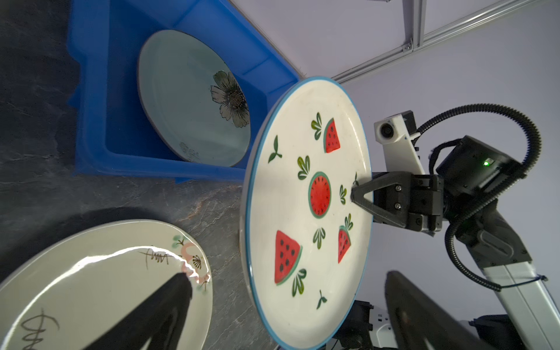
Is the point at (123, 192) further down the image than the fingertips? No.
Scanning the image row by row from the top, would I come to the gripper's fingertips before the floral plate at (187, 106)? No.
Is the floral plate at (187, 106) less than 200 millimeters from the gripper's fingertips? No.
